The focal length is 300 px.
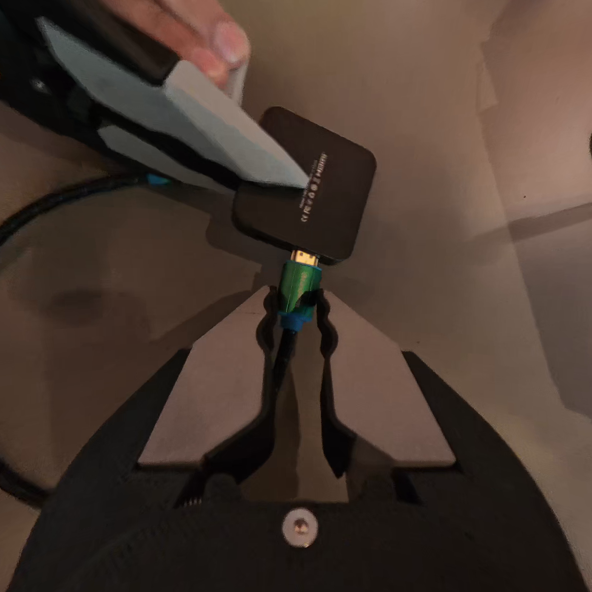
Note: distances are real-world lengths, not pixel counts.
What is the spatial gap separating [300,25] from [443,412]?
27.7cm

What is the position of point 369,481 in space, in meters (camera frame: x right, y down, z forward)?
(0.015, 0.037, 0.058)

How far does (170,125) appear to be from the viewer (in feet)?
0.418

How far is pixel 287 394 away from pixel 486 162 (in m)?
0.212

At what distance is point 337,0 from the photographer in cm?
24.5

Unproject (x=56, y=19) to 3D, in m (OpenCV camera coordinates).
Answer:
(-0.075, -0.085, 0.103)

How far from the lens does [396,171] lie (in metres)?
0.213

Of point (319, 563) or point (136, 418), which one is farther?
point (136, 418)

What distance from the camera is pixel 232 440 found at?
0.065m

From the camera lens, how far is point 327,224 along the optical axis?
0.491ft

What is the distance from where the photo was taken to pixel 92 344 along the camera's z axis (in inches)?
6.44

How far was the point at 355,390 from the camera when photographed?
7.9 cm

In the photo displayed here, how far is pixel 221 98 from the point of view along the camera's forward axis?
0.122 metres

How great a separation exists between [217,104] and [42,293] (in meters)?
0.138

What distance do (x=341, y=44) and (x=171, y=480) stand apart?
286 mm

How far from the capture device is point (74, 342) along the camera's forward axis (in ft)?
0.535

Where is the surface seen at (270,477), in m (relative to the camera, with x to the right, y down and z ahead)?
(-0.014, 0.098, 0.154)

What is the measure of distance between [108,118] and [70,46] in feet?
0.120

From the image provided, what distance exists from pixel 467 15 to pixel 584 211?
7.02 inches
